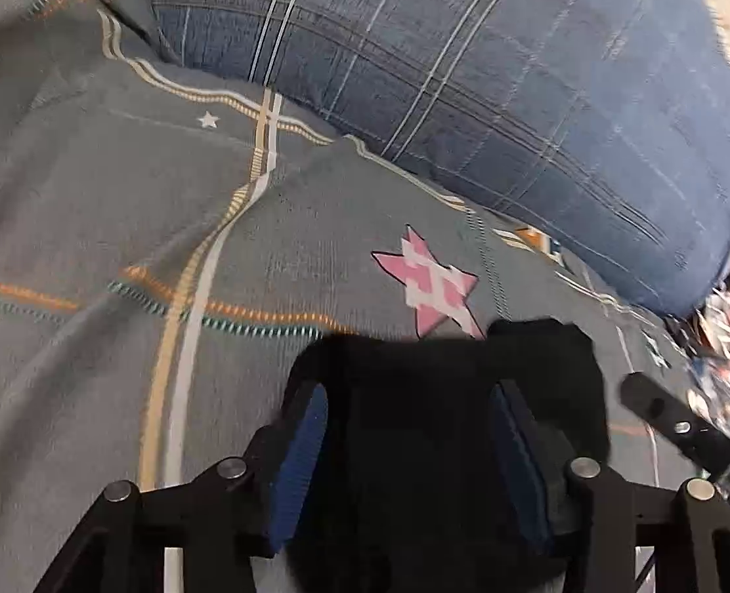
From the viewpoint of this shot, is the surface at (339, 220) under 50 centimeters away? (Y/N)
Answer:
Y
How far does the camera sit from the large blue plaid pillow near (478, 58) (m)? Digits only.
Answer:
0.319
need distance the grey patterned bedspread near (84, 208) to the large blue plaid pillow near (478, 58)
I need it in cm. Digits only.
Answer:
34.1
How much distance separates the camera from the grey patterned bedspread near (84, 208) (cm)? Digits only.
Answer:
17.5
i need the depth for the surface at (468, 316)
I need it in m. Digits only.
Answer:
0.292
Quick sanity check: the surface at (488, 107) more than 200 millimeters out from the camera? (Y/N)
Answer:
Y
